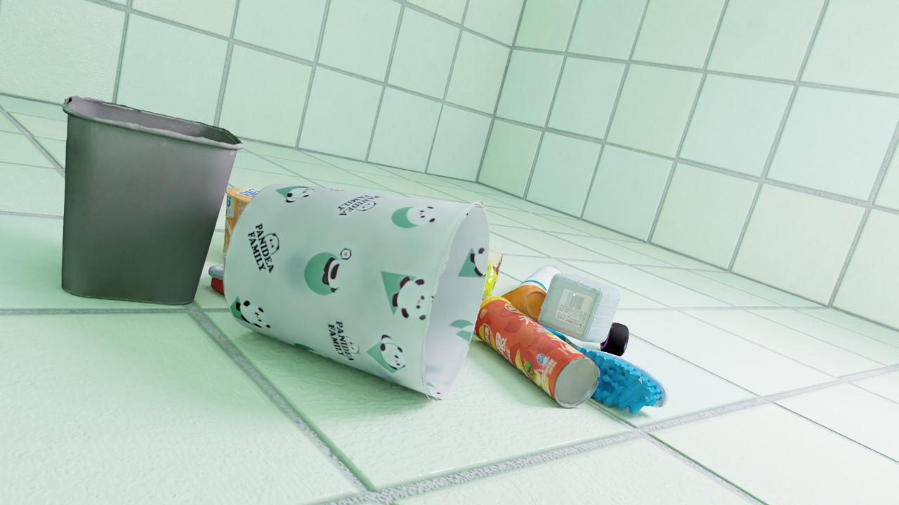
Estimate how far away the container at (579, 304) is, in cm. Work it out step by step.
Edges: (545, 296), (613, 320)
Real size across the line of sight ≈ 10.6 cm
Size in pixels = √((613 - 545)² + (320 - 296)²) = 72 px
Focal length ≈ 640 px
Depth = focal length × real size / size in pixels = 640 × 10.6 / 72 = 94.2 cm
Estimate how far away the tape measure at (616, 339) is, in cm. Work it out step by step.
Edges: (621, 323), (610, 353)
Real size across the line of sight ≈ 5.3 cm
Size in pixels = √((621 - 610)² + (353 - 323)²) = 32 px
Depth = focal length × real size / size in pixels = 640 × 5.3 / 32 = 106.0 cm
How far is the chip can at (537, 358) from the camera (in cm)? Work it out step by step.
Edges: (478, 313), (592, 394)
Real size across the line of sight ≈ 19.2 cm
Size in pixels = √((592 - 478)² + (394 - 313)²) = 140 px
Depth = focal length × real size / size in pixels = 640 × 19.2 / 140 = 87.8 cm
